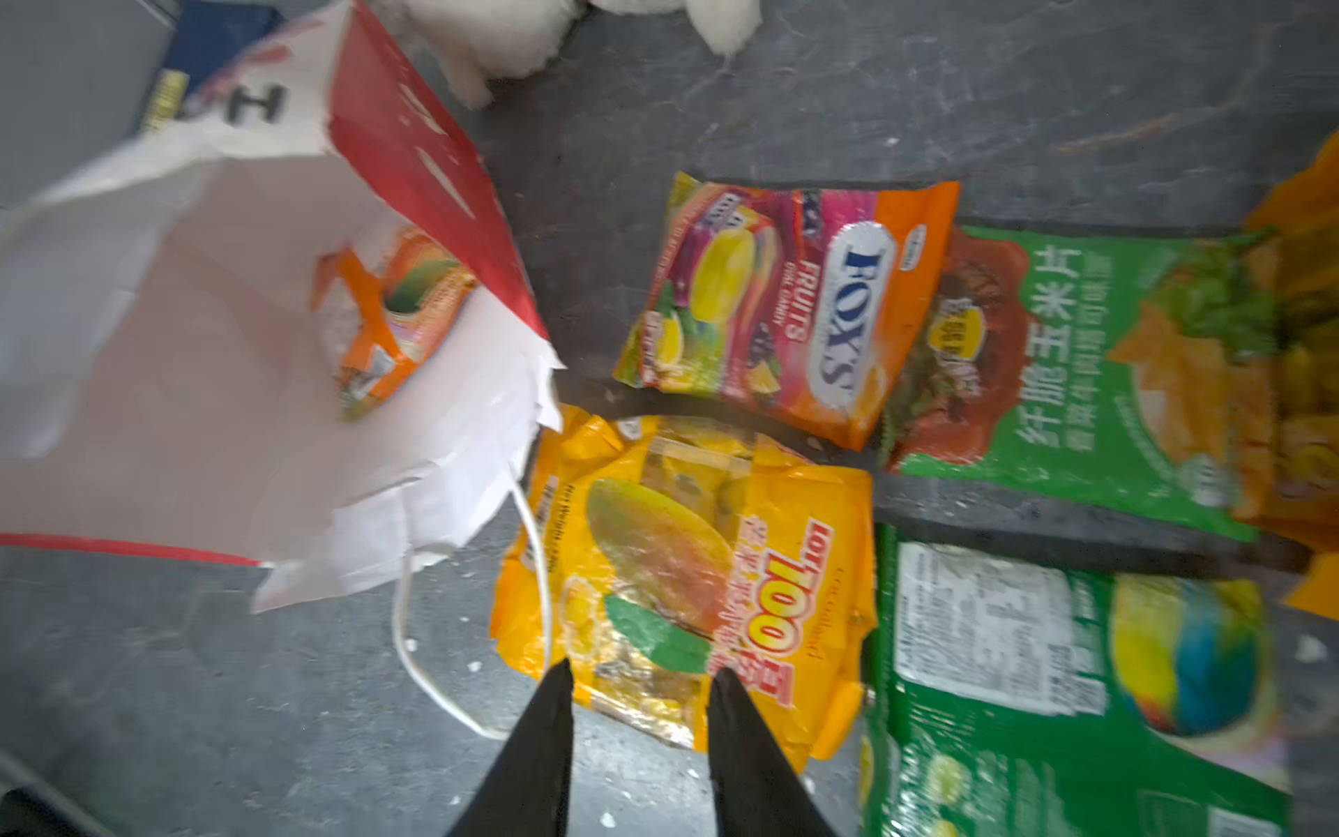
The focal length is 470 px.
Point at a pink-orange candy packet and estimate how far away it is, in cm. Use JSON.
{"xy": [783, 311], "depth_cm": 25.1}
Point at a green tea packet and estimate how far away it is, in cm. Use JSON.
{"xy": [1015, 653], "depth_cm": 19.6}
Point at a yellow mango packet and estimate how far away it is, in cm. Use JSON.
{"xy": [689, 579], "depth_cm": 20.9}
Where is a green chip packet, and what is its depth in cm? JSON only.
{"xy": [1086, 377], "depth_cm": 20.7}
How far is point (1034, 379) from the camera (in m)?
0.214
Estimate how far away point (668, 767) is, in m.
0.255
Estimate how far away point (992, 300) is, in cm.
22.2
